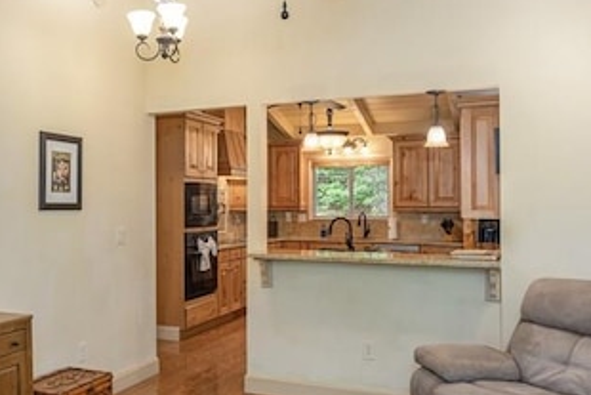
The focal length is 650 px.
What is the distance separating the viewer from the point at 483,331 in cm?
441

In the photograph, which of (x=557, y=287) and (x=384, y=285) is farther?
(x=384, y=285)

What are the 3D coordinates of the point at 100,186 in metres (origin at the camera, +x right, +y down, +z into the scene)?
(-1.48, -0.09, 4.71)

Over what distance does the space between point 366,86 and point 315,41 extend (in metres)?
0.53

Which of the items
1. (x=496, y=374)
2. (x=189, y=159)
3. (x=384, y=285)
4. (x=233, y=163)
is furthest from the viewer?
(x=233, y=163)

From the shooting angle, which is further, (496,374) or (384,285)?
(384,285)

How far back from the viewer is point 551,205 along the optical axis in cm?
427

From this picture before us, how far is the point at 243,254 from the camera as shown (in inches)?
313

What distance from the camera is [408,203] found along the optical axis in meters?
8.05

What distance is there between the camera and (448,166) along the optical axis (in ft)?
25.8

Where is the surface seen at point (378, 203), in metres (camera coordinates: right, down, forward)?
(1.02, 0.07, 8.47)

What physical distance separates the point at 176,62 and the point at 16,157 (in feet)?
5.00

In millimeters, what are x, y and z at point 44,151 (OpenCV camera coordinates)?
(-1670, -305, 4113)

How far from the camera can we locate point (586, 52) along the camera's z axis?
418 centimetres

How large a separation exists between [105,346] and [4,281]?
3.89 ft

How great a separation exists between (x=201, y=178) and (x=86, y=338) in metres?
2.54

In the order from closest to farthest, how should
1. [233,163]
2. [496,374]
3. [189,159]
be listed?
[496,374] → [189,159] → [233,163]

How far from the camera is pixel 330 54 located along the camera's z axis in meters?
4.74

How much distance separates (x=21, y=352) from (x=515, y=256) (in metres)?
3.05

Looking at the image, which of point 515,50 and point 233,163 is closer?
point 515,50

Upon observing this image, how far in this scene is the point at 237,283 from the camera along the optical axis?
25.5ft

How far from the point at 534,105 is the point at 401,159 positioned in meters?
3.78

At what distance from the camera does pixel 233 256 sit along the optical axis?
772cm
